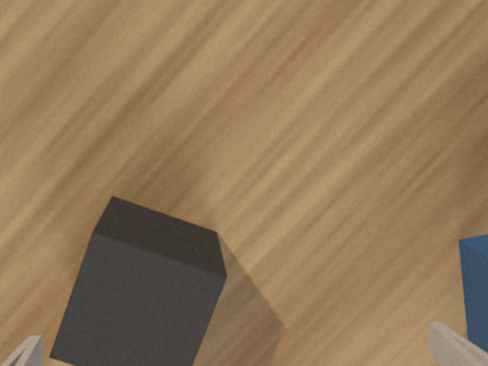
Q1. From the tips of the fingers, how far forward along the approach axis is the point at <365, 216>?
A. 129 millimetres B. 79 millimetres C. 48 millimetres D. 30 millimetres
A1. D

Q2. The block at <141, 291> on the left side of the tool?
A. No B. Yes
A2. B

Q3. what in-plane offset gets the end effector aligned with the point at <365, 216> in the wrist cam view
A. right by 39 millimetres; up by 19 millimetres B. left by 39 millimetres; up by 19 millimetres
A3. A

